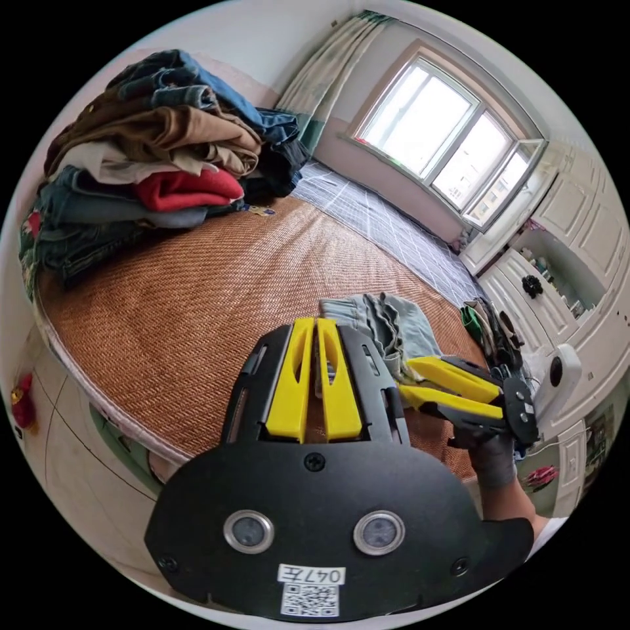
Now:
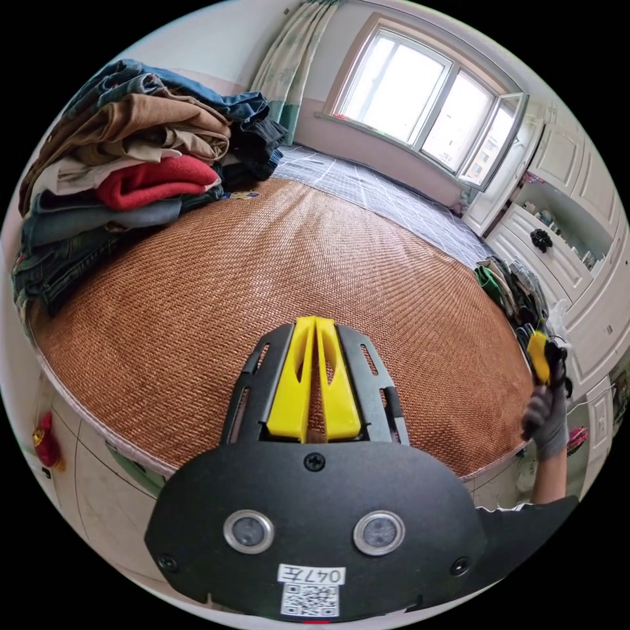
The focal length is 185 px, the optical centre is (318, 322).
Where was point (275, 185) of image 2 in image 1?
[290, 204]
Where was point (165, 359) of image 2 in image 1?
[185, 355]
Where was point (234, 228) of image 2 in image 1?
[252, 246]
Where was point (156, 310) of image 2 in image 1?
[180, 310]
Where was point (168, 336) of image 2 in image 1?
[190, 336]
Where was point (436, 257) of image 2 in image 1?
[425, 294]
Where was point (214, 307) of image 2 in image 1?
[231, 317]
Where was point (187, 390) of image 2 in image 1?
[202, 383]
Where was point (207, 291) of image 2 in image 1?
[226, 301]
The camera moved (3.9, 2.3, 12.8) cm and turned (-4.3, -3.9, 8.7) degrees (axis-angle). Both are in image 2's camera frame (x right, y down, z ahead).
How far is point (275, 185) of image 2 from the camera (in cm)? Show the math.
Match in image 1: (290, 204)
Lens distortion: too large to triangulate
Depth ~ 126.4 cm
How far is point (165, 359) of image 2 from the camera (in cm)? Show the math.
Match in image 1: (185, 355)
Lens distortion: too large to triangulate
Depth ~ 35.8 cm
